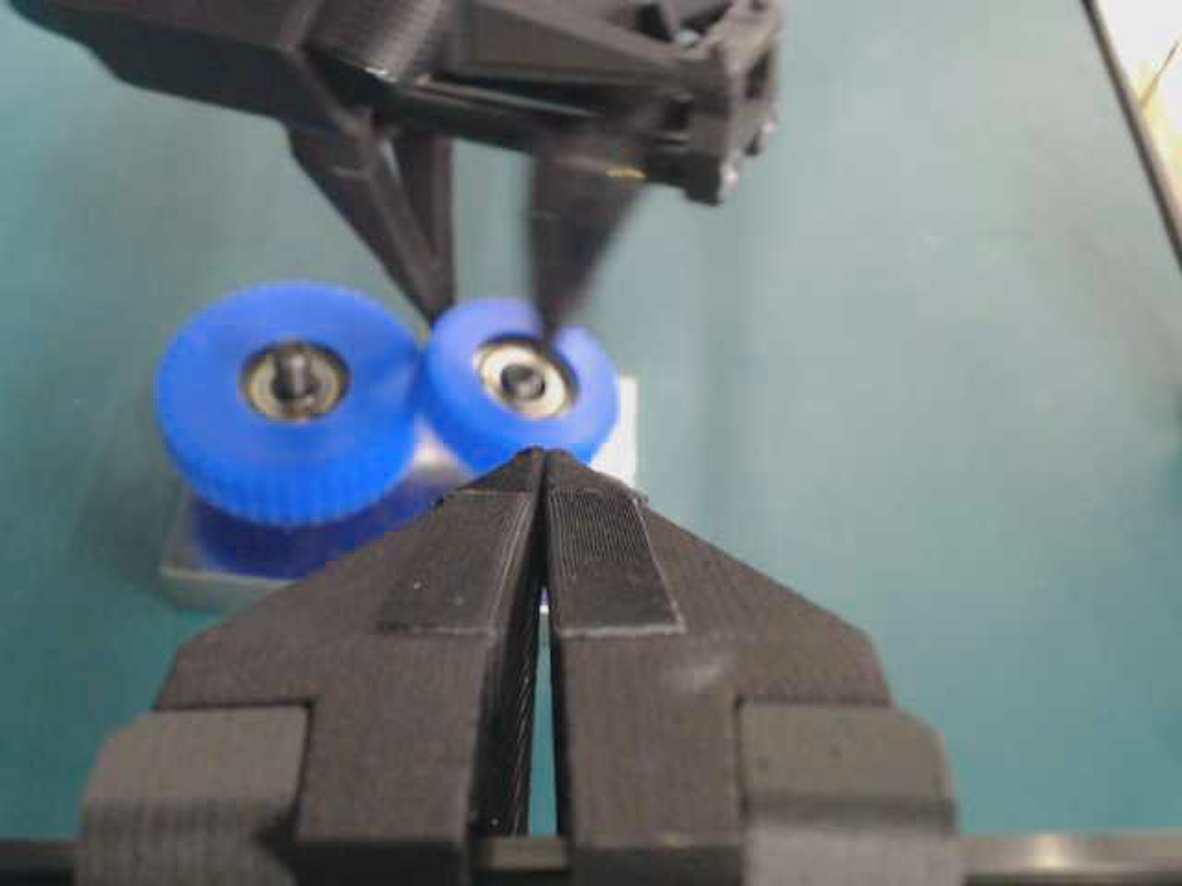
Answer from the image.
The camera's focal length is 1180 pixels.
Give the depth of the larger blue toothed gear at (272,471) relative to the camera. Give it in meters.

About 0.345 m.

Compared to 0.032 m, is the larger blue toothed gear at (272,471) wider?

Yes.

